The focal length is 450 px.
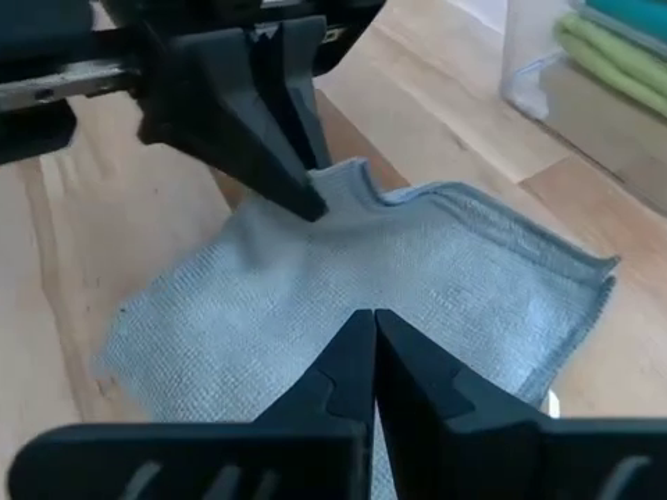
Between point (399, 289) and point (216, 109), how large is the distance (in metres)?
0.10

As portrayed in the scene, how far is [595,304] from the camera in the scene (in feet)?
0.61

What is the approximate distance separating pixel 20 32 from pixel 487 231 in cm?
19.4

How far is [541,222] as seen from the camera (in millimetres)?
217

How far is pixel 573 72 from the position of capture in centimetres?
28.3

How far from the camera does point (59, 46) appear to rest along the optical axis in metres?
0.14

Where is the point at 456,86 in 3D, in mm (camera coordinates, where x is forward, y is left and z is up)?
(285, -78, 103)

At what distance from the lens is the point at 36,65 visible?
0.464 ft

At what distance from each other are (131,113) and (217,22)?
0.17m

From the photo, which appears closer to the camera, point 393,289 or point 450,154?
point 393,289

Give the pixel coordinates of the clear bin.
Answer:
(660,139)

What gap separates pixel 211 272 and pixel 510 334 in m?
0.13

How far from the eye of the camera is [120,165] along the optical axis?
0.881ft

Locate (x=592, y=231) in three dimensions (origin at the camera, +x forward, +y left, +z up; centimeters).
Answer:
(21.1, -12.1, 0.9)

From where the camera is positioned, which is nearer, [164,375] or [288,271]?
[164,375]

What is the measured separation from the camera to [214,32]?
0.503ft

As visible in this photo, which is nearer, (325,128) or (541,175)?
(541,175)

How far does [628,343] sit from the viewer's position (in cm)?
17.8
